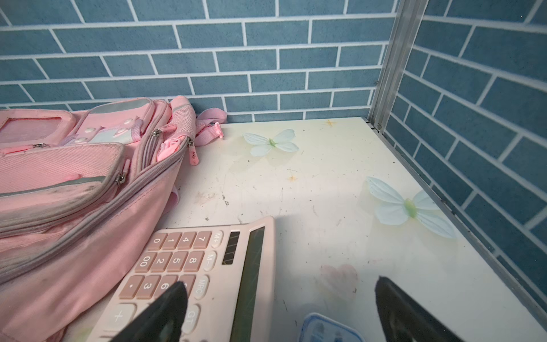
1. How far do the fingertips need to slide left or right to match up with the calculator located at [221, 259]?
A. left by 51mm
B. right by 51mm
A. left by 51mm
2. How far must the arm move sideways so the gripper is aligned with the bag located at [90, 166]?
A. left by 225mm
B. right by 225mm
A. left by 225mm
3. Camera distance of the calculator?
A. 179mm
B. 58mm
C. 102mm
A. 179mm
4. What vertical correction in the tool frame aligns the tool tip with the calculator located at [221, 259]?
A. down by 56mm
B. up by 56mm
A. down by 56mm
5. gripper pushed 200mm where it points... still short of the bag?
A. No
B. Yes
A. No
